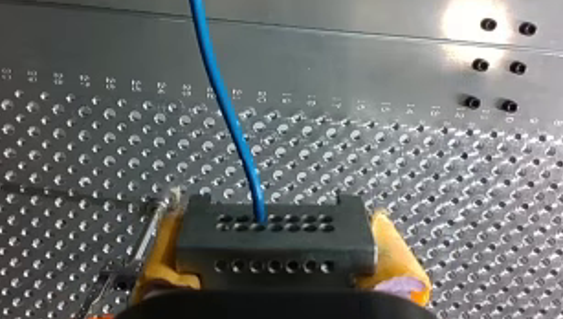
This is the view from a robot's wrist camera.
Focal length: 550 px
depth at the surface at x=402, y=160:
18 inches
Euclidean the surface at x=263, y=127–the surface at x=103, y=134:
5 inches
point-to-point distance the surface at x=125, y=285–the surface at x=316, y=55:
9 inches
depth at the surface at x=250, y=52:
17 inches
proximity winner the surface at x=263, y=127 vs the surface at x=125, y=285:
The surface at x=125, y=285
the surface at x=112, y=178 distance from viewpoint:
18 inches
the surface at x=316, y=55 camera range:
17 inches
depth reading for the surface at x=103, y=134:
17 inches
